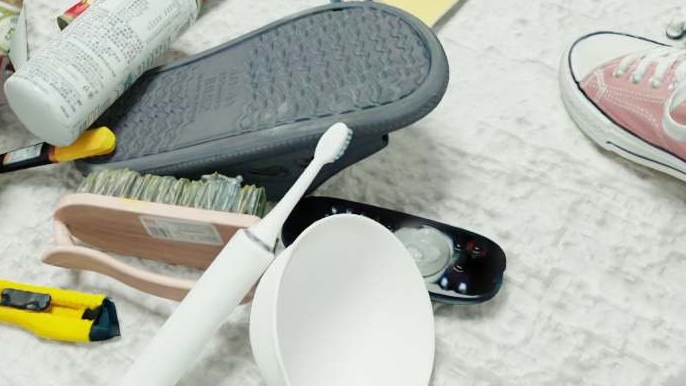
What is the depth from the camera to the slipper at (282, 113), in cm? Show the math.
Edges: (84, 174), (436, 35)
Real span parallel to the image plane ~ 25.1 cm
Apparent span = sqrt((436 - 84)**2 + (174 - 35)**2) = 378 px
Focal length ~ 920 px
Depth = focal length * real span / apparent span = 920 * 25.1 / 378 = 61.1 cm
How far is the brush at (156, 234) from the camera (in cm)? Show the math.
Edges: (41, 260), (270, 205)
Real span parallel to the image plane ~ 14.6 cm
Apparent span = sqrt((270 - 41)**2 + (260 - 205)**2) = 236 px
Depth = focal length * real span / apparent span = 920 * 14.6 / 236 = 56.9 cm
